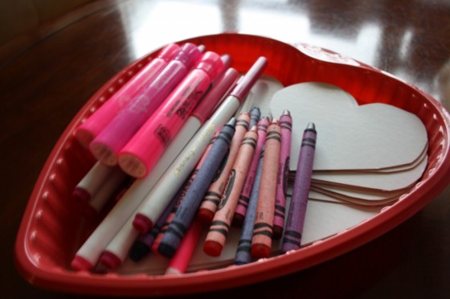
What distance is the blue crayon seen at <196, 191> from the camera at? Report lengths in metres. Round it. 0.27 metres
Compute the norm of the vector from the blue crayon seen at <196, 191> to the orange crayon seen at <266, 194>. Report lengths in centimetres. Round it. 4 centimetres
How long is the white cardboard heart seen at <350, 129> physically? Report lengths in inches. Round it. 4 inches
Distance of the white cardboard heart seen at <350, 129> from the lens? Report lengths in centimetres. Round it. 33 centimetres
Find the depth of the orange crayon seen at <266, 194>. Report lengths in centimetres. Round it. 27 centimetres
